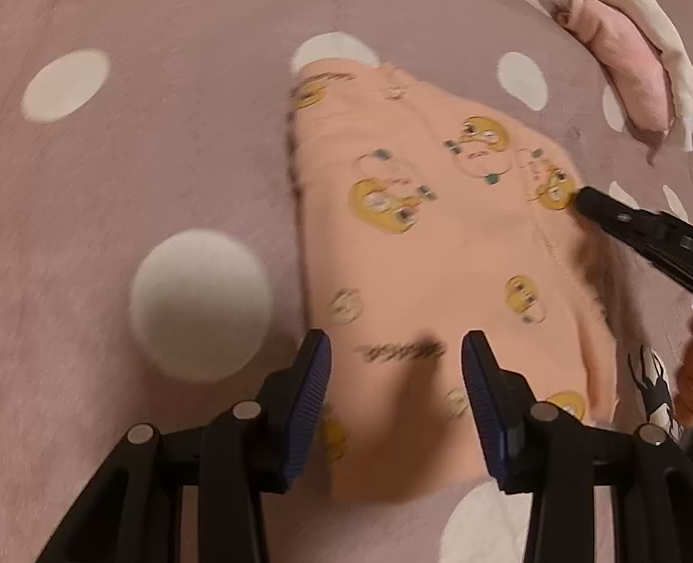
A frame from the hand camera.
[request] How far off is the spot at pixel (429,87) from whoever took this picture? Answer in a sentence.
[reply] That's 8.5 inches.
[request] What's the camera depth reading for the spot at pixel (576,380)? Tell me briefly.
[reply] Around 6.8 inches.
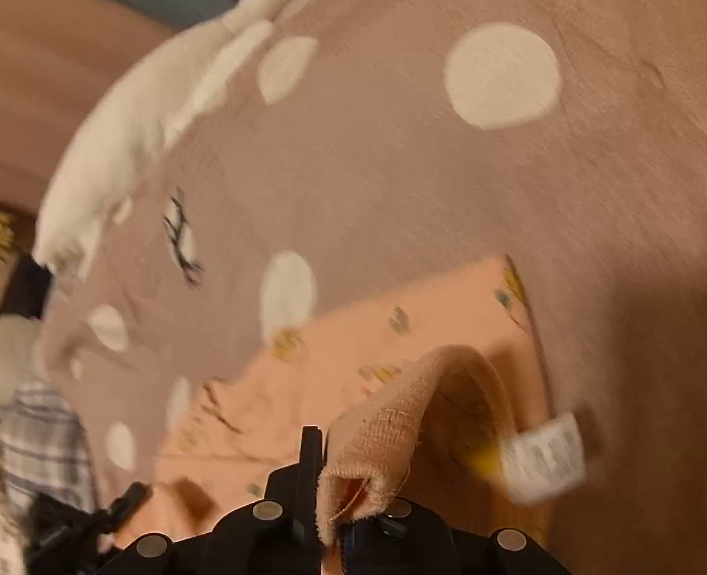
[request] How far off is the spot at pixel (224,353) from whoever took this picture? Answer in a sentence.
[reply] That's 12.2 inches.
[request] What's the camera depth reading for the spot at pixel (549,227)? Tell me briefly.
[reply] Around 5.4 inches.
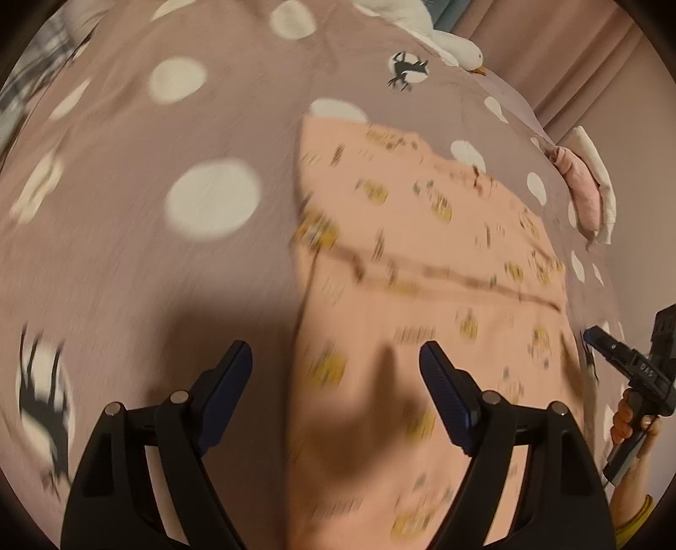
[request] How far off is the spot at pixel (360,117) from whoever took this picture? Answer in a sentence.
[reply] That's 10.0 inches.
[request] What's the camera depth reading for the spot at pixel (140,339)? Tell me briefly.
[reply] Around 3.9 inches.
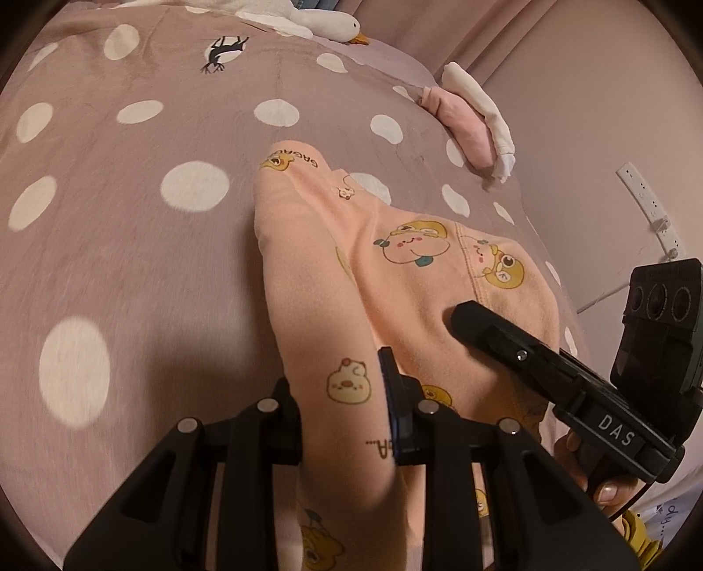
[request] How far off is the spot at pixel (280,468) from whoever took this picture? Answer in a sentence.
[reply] That's 5.2 inches.
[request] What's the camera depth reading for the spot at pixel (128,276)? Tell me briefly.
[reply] Around 5.5 inches.
